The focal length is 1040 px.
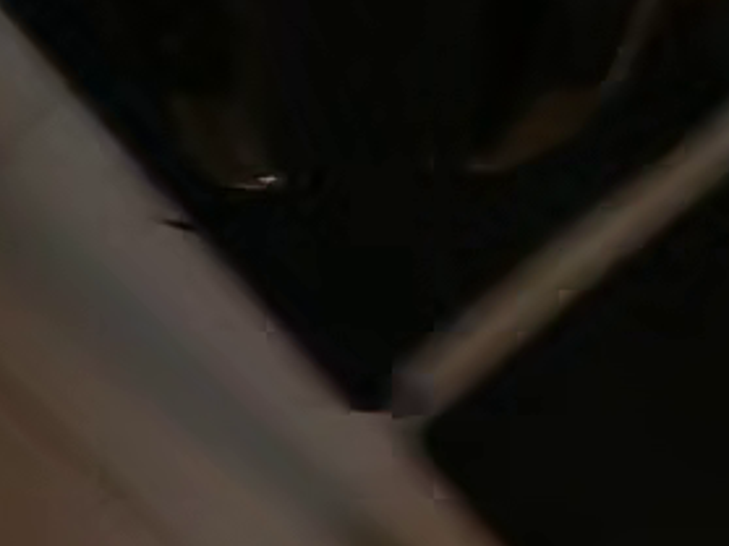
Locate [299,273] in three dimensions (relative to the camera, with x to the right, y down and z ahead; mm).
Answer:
(-51, 0, 794)

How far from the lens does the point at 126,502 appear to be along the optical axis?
2.716ft

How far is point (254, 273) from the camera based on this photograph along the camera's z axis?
79.1cm

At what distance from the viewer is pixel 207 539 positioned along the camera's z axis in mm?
848

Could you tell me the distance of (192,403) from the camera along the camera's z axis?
814mm

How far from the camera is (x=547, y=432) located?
862 mm

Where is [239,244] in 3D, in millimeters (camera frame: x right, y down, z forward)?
(-96, -21, 784)

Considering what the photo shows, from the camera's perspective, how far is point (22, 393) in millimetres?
796

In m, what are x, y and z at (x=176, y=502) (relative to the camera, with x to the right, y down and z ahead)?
(-0.155, 0.189, 0.835)

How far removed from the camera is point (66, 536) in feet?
2.715

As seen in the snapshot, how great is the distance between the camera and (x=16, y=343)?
788 mm

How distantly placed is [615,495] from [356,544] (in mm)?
222

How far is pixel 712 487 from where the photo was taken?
0.900 m
